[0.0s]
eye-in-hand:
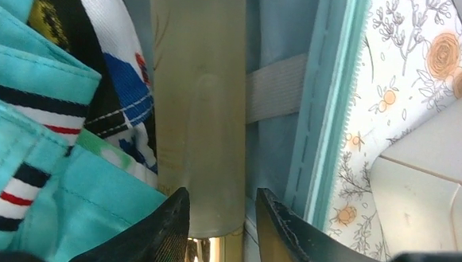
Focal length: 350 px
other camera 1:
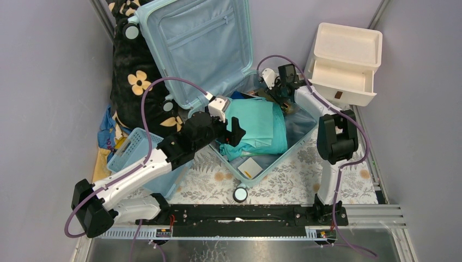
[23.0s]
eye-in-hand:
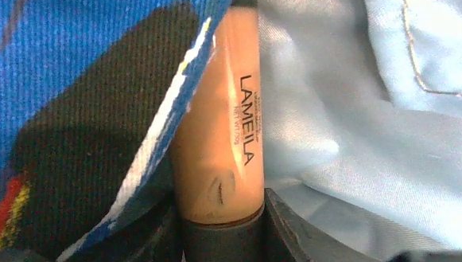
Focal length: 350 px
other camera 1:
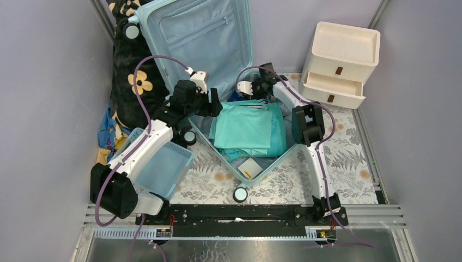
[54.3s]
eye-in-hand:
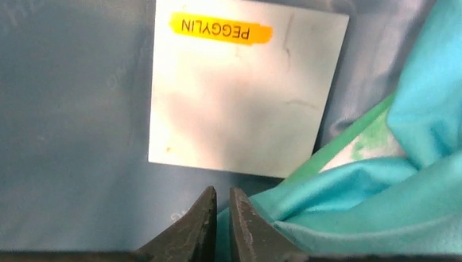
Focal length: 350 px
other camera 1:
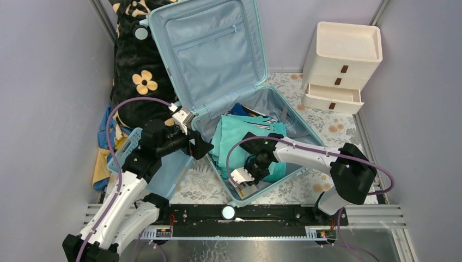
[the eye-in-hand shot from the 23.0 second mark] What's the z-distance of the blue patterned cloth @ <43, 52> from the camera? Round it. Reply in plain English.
Along the camera's viewing axis, the blue patterned cloth @ <43, 52> is 5 centimetres out.
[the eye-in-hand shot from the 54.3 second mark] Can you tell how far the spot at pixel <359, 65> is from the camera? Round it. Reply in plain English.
The camera is separated from the spot at pixel <359, 65> by 15 centimetres.
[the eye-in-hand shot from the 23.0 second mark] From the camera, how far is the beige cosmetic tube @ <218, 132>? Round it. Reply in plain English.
The distance between the camera and the beige cosmetic tube @ <218, 132> comes out to 9 centimetres.
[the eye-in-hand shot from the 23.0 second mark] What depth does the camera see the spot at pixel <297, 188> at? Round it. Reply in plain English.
The camera sees the spot at pixel <297, 188> at a depth of 16 centimetres.
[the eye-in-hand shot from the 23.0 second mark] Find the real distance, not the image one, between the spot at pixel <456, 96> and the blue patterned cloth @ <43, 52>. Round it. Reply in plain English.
A straight line from the spot at pixel <456, 96> to the blue patterned cloth @ <43, 52> would be 8 centimetres long.
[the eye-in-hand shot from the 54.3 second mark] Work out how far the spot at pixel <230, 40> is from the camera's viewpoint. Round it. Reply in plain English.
The range from the camera to the spot at pixel <230, 40> is 14 centimetres.
